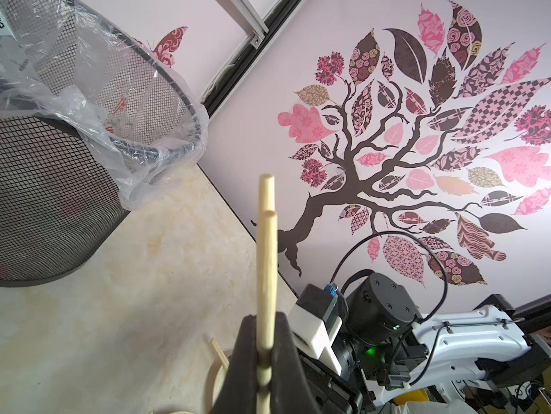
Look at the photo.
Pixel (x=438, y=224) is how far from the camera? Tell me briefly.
Looks like 0.685 m.
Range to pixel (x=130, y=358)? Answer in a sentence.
The camera is 0.329 m from pixel (x=130, y=358).
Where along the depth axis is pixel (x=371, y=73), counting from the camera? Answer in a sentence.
It's roughly 0.656 m from the lens.
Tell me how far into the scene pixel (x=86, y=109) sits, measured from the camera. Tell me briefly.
Roughly 0.147 m.
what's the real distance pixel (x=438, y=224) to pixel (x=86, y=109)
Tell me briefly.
Close to 0.801 m.
